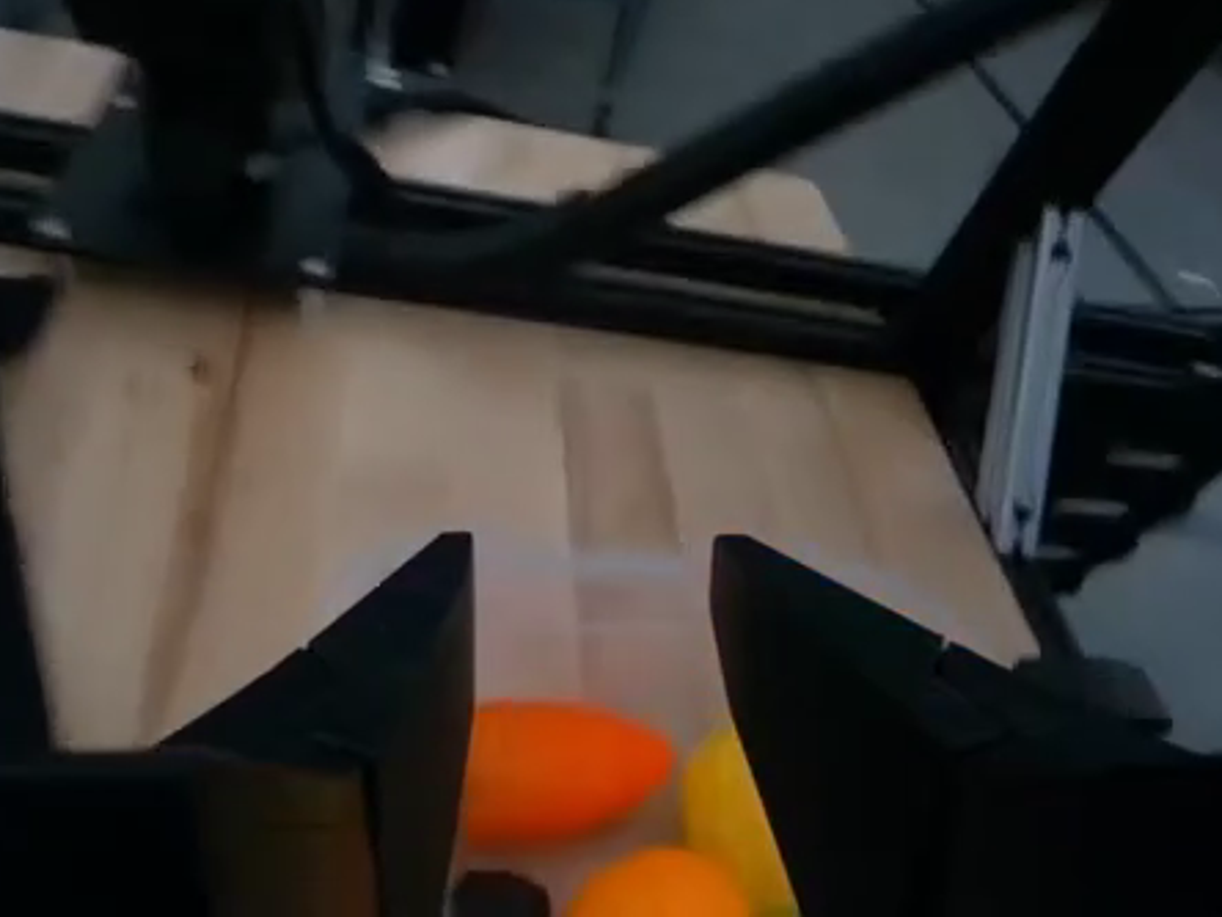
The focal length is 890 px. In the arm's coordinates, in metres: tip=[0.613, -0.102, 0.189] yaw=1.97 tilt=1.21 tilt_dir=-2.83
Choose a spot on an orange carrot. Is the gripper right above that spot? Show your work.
Orange carrot: at (560, 764)
Going straight down, the gripper lands: below the picture
Offset right in the picture: about 0.033 m
Offset up in the picture: about 0.051 m
Picture right, in the arm's axes = (cos(yaw), sin(yaw)) = (cos(1.97), sin(1.97)) = (-0.389, 0.921)
Picture up, in the arm's axes = (-sin(yaw), cos(yaw)) = (-0.921, -0.389)
Move = offset right * picture right + offset up * picture up = 0.033 * (-0.389, 0.921) + 0.051 * (-0.921, -0.389) = (-0.060, 0.011) m
New position = tip + move = (0.613, -0.102) + (-0.060, 0.011) = (0.553, -0.091) m
Length of the move = sqrt((-0.060)^2 + 0.011^2) = 0.061 m
Lined up (within 0.02 m)? 0.061 >= 0.02, so no
